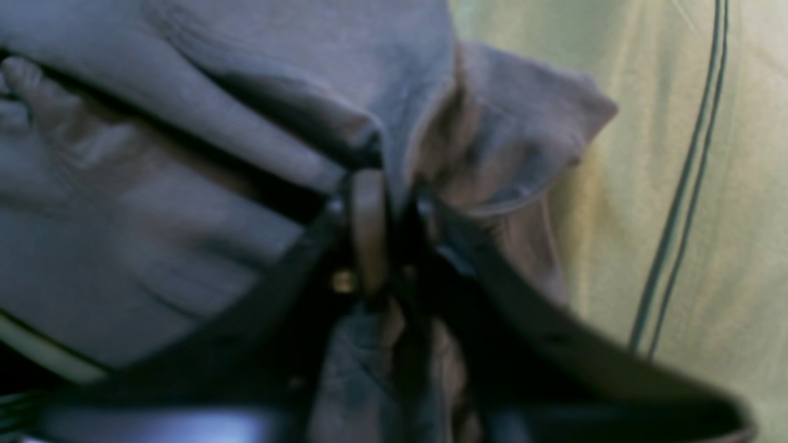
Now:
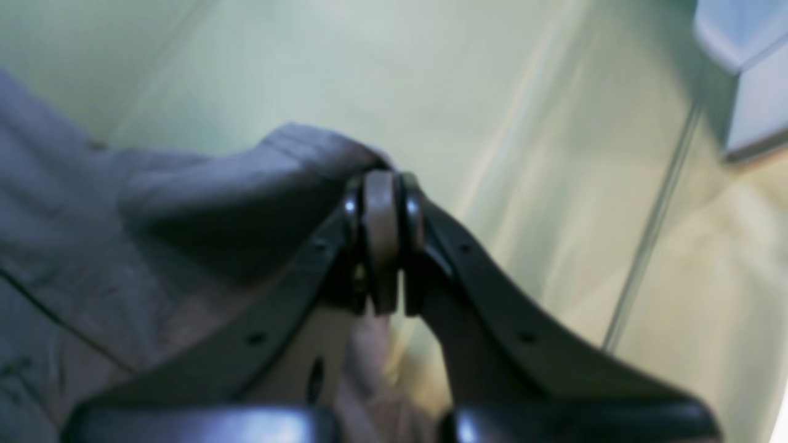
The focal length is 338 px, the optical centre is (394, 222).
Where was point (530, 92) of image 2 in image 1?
out of view
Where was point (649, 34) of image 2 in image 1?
out of view
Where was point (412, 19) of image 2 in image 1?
out of view
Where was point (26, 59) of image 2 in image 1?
out of view
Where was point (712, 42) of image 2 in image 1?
out of view
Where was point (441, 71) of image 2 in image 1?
out of view
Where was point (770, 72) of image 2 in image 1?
out of view
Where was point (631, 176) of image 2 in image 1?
out of view
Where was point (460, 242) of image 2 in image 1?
on the gripper
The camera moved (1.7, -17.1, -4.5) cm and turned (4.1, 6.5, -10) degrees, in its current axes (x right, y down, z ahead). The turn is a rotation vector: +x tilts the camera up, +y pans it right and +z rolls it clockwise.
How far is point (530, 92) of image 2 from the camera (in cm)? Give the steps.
Match in image 1: out of view, so can't triangulate
Depth by eye ~ 27.7 cm
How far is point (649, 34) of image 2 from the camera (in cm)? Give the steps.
Match in image 1: out of view, so can't triangulate
Depth by eye ~ 30.6 cm
